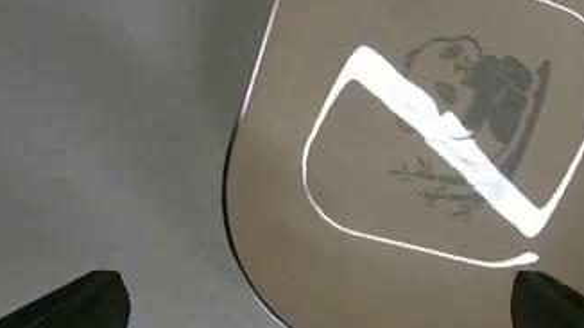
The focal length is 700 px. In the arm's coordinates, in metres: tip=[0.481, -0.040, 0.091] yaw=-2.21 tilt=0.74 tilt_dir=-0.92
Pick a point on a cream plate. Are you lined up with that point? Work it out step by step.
Cream plate: at (500, 83)
Going straight down, the gripper lands at: (277, 231)
Offset right in the image: about 0.074 m
Offset up in the image: about 0.041 m
Image right, in the arm's axes = (cos(yaw), sin(yaw)) = (cos(-2.21), sin(-2.21)) = (-0.597, -0.803)
Image up, in the arm's axes = (-sin(yaw), cos(yaw)) = (0.803, -0.597)
Move = offset right * image right + offset up * image up = 0.074 * (-0.597, -0.803) + 0.041 * (0.803, -0.597) = (-0.011, -0.084) m
Goal = tip + move = (0.481, -0.040) + (-0.011, -0.084) = (0.470, -0.124) m
Length of the move = sqrt((-0.011)^2 + (-0.084)^2) = 0.085 m
Lined up (within 0.02 m)? 0.085 >= 0.02, so no
